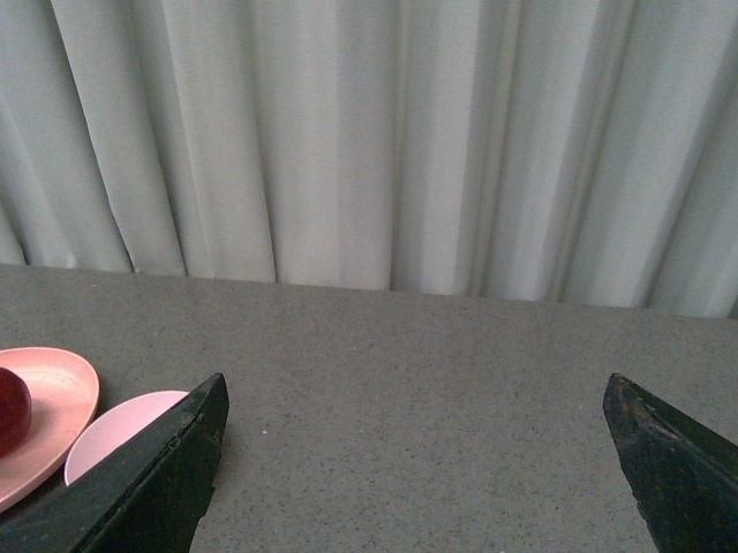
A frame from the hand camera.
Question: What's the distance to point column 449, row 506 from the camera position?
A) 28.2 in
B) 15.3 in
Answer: B

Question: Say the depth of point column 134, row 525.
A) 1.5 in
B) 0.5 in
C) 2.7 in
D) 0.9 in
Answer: C

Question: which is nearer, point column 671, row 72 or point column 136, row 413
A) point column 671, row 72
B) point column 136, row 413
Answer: B

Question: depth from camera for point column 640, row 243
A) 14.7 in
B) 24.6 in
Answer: B

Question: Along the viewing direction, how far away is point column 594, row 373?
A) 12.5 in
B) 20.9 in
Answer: B

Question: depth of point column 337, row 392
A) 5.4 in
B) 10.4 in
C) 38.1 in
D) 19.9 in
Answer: D

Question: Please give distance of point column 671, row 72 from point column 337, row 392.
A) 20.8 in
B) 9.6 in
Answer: A

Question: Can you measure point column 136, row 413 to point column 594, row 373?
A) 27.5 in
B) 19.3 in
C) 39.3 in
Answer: B

